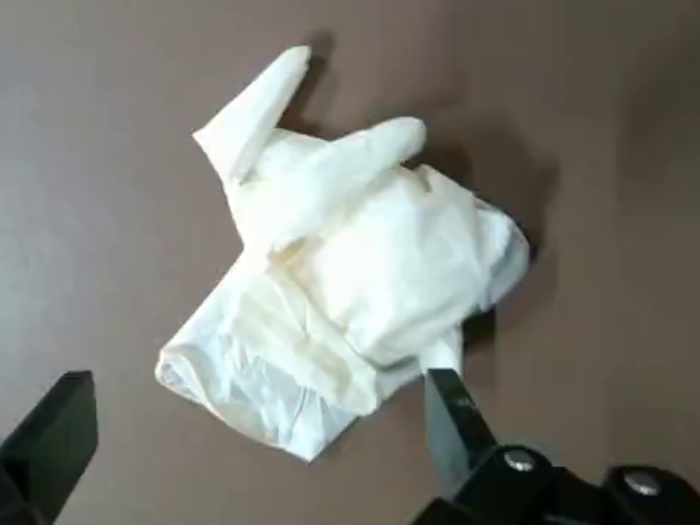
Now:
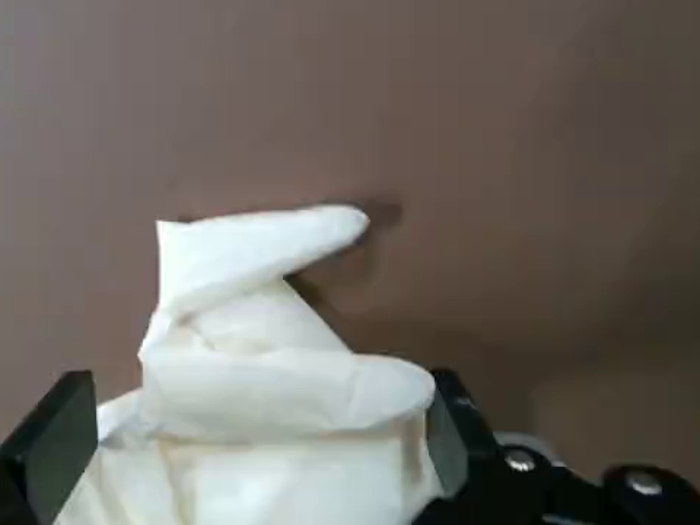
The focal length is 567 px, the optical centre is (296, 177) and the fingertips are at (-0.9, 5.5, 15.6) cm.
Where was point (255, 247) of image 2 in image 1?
[254, 104]
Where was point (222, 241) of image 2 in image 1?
[233, 113]
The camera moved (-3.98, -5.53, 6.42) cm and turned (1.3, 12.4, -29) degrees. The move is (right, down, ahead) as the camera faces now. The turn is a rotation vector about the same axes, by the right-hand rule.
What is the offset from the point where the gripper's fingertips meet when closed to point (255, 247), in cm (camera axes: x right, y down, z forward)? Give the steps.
Same point in image 1: (254, 104)
Lens distortion: small
With the camera's turn undone = (254, 104) rotated by (-1.3, -12.4, 29) degrees = (172, 72)
Parallax in y = 72 - 247 = -175 px
Pixels from centre = 72 - 177 = -105 px
Depth = (focal length * move down - pixels from centre * move ahead) / parallax = (567 * (-5.53) - (-105) * 6.42) / (-175) = (-3135.51 - (-674.1)) / (-175) = -2461.41 / (-175) = 14.1 cm
Right of the camera = (x - centre x) * depth / focal length = (255 - 296) * 14.1 / 567 = -1.0 cm
Down from the camera = (y - centre y) * depth / focal length = (247 - 177) * 14.1 / 567 = 1.7 cm
Offset = (right, down, depth) - fingertips = (-1.0, 1.7, 14.1) - (-0.9, 5.5, 15.6) = (-0.1, -3.8, -1.5) cm
Would the fingertips close on that exact spot? no
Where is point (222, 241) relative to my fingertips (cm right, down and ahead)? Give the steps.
Same point in image 1: (233, 113)
Lens distortion: small
With the camera's turn undone = (233, 113) rotated by (-1.3, -12.4, 29) degrees = (148, 69)
Parallax in y = 69 - 241 = -172 px
Pixels from centre = 69 - 177 = -108 px
Depth = (focal length * move down - pixels from centre * move ahead) / parallax = (567 * (-5.53) - (-108) * 6.42) / (-172) = (-3135.51 - (-693.36)) / (-172) = -2442.15 / (-172) = 14.2 cm
Right of the camera = (x - centre x) * depth / focal length = (222 - 296) * 14.2 / 567 = -1.9 cm
Down from the camera = (y - centre y) * depth / focal length = (241 - 177) * 14.2 / 567 = 1.6 cm
Offset = (right, down, depth) - fingertips = (-1.9, 1.6, 14.2) - (-0.9, 5.5, 15.6) = (-1.0, -3.9, -1.4) cm
Would the fingertips close on that exact spot? no
